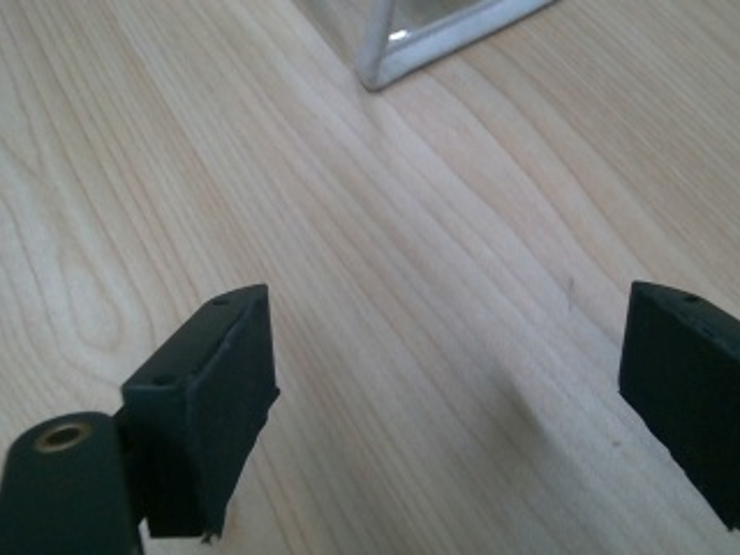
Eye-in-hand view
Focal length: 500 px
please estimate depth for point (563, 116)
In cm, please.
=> approx. 15.6 centimetres
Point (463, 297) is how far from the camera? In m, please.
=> approx. 0.132 metres
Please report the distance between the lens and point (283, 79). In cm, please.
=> approx. 15.5 centimetres
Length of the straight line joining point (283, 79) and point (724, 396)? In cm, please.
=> approx. 14.0 centimetres
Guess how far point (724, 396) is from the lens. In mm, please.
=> approx. 66 millimetres
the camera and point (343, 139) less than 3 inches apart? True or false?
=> false
